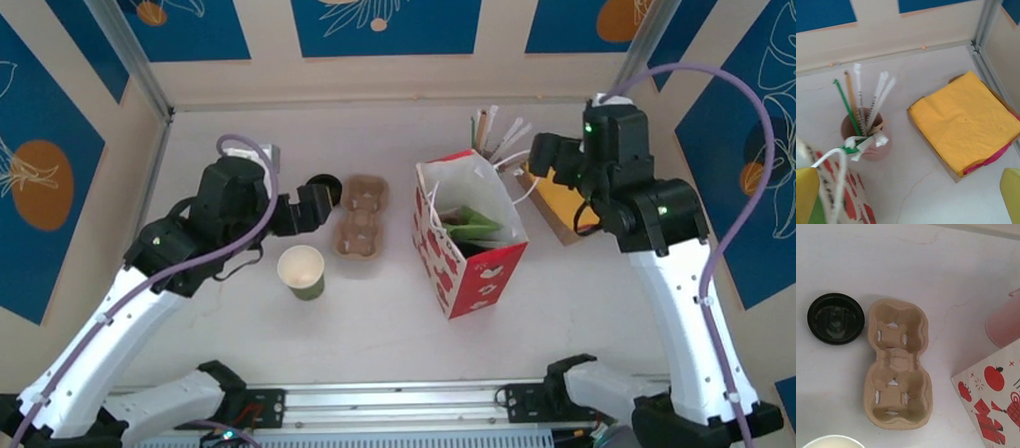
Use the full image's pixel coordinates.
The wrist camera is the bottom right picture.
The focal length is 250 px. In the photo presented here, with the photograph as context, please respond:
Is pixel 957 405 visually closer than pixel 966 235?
Yes

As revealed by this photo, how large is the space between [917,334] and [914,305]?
53mm

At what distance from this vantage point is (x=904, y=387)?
409 millimetres

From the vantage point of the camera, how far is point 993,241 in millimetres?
668

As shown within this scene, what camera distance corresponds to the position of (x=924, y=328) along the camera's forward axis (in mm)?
424

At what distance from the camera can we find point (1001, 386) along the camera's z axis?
335mm

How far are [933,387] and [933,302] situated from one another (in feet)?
0.586

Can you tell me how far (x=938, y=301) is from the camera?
51.8 cm

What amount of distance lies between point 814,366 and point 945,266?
0.361 metres

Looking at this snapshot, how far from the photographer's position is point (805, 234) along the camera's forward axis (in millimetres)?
486

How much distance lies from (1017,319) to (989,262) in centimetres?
23.8

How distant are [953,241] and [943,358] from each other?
1.044ft

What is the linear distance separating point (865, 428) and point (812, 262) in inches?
12.28

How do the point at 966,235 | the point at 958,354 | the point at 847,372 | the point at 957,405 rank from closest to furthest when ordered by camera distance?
the point at 847,372
the point at 957,405
the point at 958,354
the point at 966,235

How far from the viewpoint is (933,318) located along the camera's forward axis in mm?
494

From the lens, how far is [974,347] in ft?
1.626

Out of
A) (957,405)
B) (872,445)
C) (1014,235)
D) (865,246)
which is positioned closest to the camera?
(872,445)

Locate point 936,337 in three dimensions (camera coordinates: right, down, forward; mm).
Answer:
(55, 3, 477)

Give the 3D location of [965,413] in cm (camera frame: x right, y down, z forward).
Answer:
(10.1, 13.6, 42.7)

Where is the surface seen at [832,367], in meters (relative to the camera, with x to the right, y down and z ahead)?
(-0.120, 0.050, 0.391)

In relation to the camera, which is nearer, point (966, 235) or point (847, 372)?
point (847, 372)

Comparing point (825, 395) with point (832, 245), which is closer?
point (825, 395)

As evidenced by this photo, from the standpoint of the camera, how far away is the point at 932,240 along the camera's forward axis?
593mm
